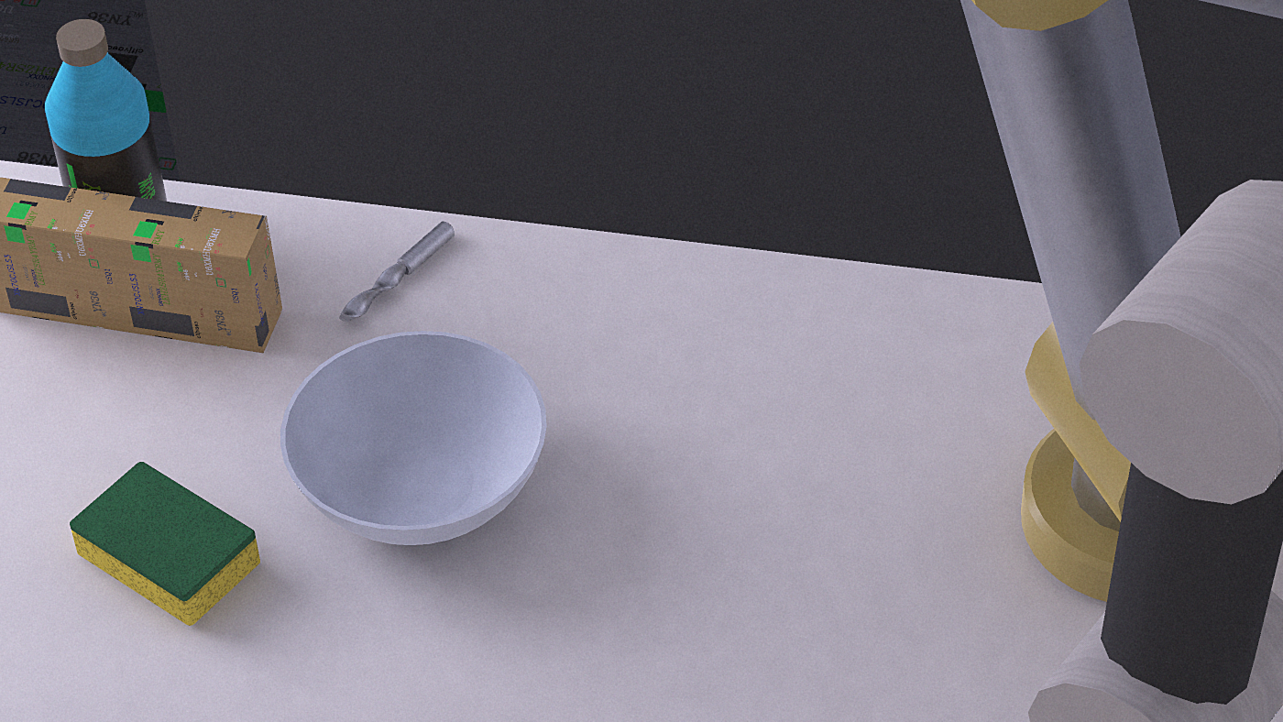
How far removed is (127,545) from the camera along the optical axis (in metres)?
1.719

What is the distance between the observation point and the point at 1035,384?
66.43 inches

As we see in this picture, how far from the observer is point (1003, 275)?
7.834 ft

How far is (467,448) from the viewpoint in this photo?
5.896 feet

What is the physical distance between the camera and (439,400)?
71.20 inches

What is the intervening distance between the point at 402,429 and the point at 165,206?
20.8cm

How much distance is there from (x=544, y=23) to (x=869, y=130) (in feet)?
0.882

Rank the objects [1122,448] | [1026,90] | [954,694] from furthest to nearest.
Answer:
[954,694] > [1026,90] > [1122,448]

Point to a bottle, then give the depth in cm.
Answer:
[101, 119], 182.1 cm

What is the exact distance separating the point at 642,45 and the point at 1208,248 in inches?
41.26

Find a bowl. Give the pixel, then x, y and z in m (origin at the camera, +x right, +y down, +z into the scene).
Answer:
(413, 436), at (-0.141, 0.047, 1.805)

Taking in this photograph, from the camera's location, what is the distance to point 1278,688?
1.484 m

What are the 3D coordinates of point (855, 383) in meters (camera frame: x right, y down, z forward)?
(0.134, 0.014, 1.832)

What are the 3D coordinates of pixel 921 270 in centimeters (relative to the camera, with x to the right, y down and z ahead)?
(18.2, -5.9, 189.8)

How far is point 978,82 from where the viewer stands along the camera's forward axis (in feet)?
7.360

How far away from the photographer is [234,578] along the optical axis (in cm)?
172.7

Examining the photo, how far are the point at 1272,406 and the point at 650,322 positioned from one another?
687 mm

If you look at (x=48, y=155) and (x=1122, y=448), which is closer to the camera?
(x=1122, y=448)

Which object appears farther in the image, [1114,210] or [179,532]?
[179,532]
